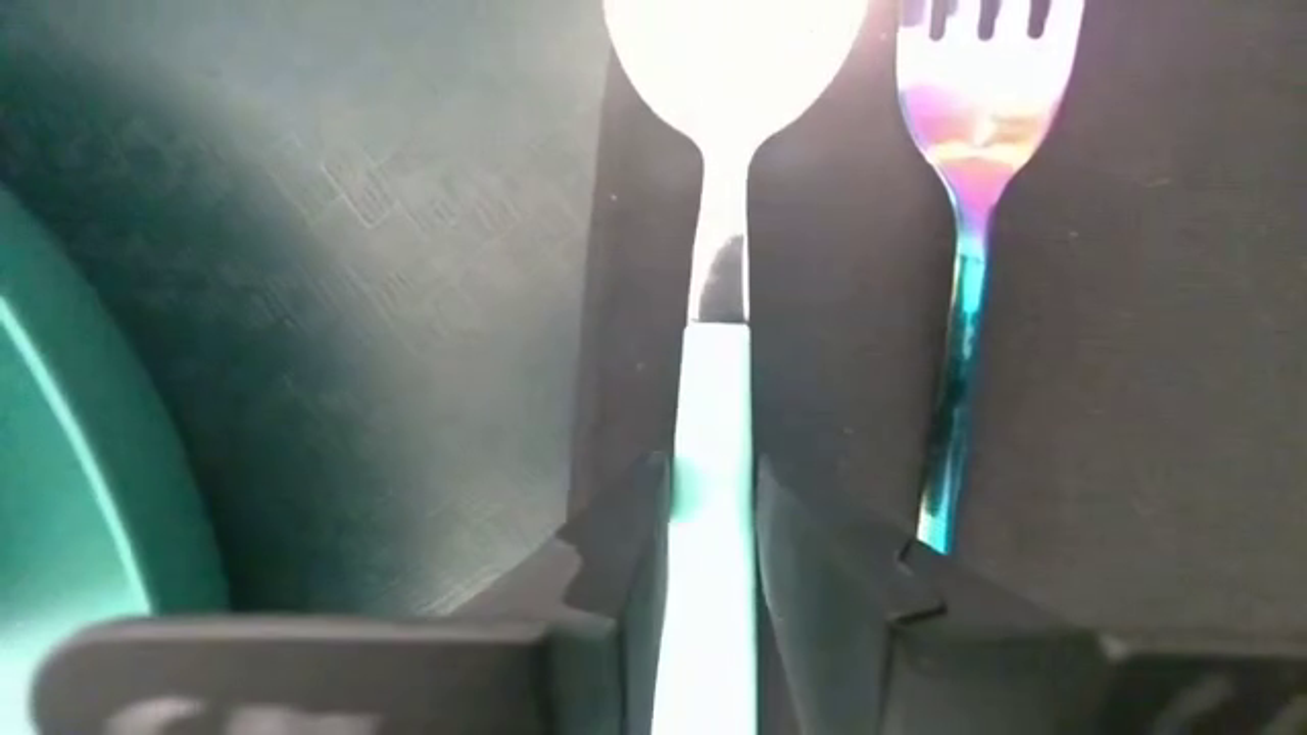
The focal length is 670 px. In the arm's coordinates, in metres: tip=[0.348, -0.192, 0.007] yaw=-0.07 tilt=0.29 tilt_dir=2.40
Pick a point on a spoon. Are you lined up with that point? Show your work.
Spoon: pixel (713, 307)
Going straight down, the gripper lands at: (717, 479)
Gap right in the picture ≈ -0.002 m
Gap up in the picture ≈ 0.028 m
Picture right, in the arm's axes = (cos(yaw), sin(yaw)) = (cos(-0.07), sin(-0.07)) = (0.998, -0.070)
Picture up, in the arm's axes = (-sin(yaw), cos(yaw)) = (0.070, 0.998)
Move = gap right × picture right + gap up × picture up = -0.002 × (0.998, -0.070) + 0.028 × (0.070, 0.998) = (0.000, 0.028) m
Target = tip + move = (0.348, -0.192) + (0.000, 0.028) = (0.348, -0.164) m
Length of the move = √(0.000² + 0.028²) = 0.028 m
Lined up (within 0.02 m)? 0.028 ≥ 0.02, so no
